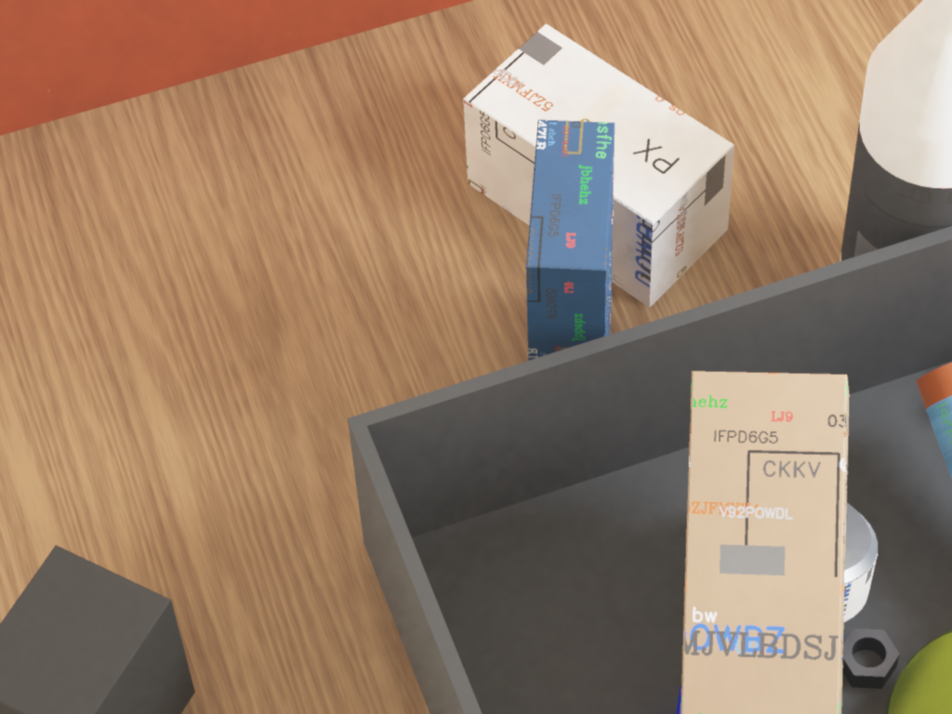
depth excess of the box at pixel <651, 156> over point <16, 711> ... 0.2 meters
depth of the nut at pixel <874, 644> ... 1.3 meters
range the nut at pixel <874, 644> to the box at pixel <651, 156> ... 0.3 meters
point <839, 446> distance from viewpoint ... 1.2 meters
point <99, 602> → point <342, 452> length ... 0.2 meters
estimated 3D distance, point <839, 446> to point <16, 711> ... 0.4 meters
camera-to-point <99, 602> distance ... 1.3 meters
